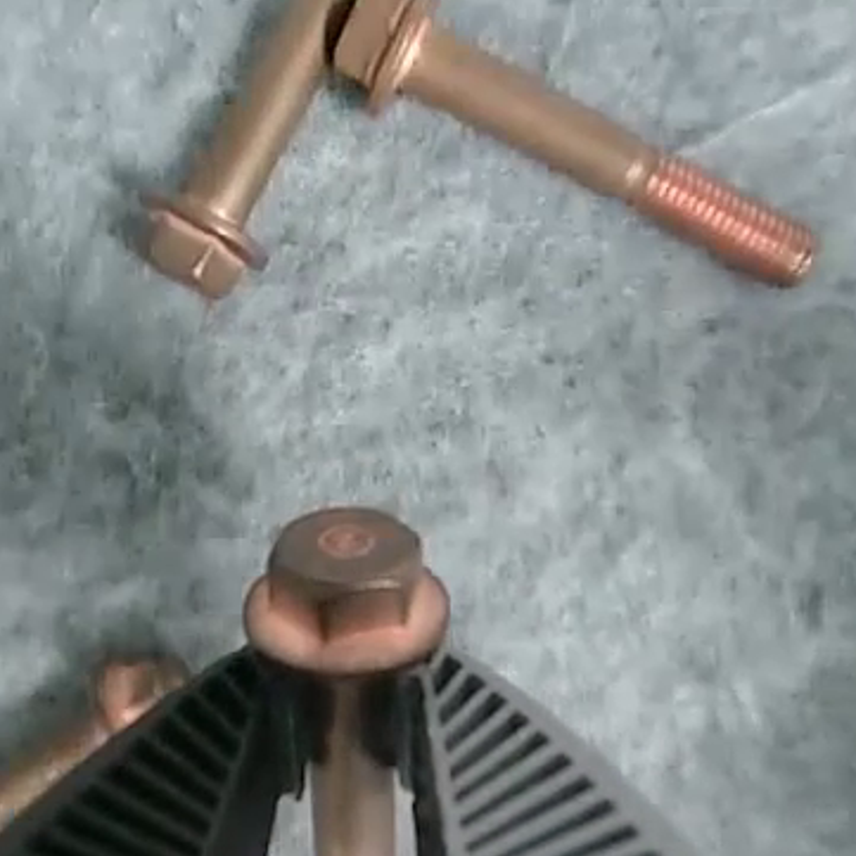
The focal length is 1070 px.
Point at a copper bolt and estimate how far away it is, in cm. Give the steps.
Position in the image: (394, 50)
Edges: (344, 25), (802, 226)
Size in pixels = √((802 − 344)² + (226 − 25)²) = 500 px
Actual size ≈ 7.2 cm
Distance from the camera = focal length × actual size ÷ size in pixels = 1070 × 7.2 ÷ 500 = 15.4 cm
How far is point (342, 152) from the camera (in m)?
0.161
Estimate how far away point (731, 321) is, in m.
0.161
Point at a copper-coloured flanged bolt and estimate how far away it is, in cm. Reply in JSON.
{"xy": [347, 608], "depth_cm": 11.5}
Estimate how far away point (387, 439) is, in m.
0.163
